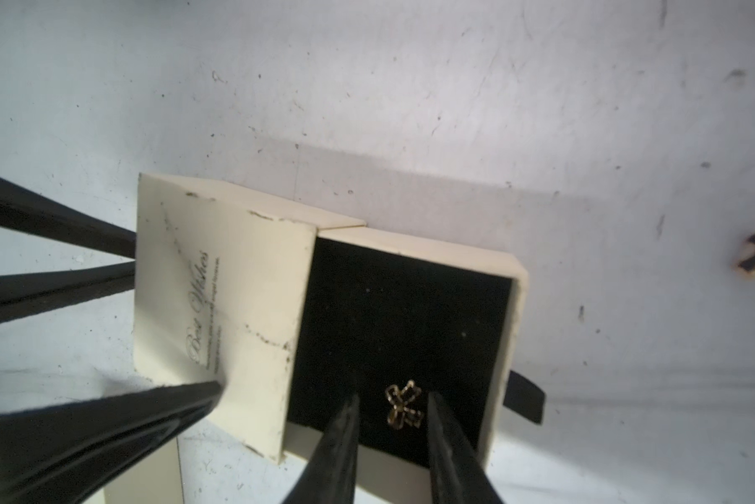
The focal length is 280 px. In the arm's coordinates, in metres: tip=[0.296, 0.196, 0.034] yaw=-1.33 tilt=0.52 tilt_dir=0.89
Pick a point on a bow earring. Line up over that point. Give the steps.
Bow earring: pixel (403, 403)
Where the gripper would land: (396, 407)
Gap right in the picture: about 0.002 m
Gap up in the picture: about 0.001 m
Picture right, in the arm's axes = (cos(yaw), sin(yaw)) = (cos(-1.33), sin(-1.33)) = (0.238, -0.971)
Picture up, in the arm's axes = (-sin(yaw), cos(yaw)) = (0.971, 0.238)
Move = gap right * picture right + gap up * picture up = 0.002 * (0.238, -0.971) + 0.001 * (0.971, 0.238) = (0.001, -0.002) m
Target = tip + move = (0.296, 0.196) + (0.001, -0.002) = (0.297, 0.194) m
Distance to move = sqrt(0.001^2 + (-0.002)^2) = 0.002 m
Lined up already (within 0.02 m)? 0.002 < 0.02, so yes
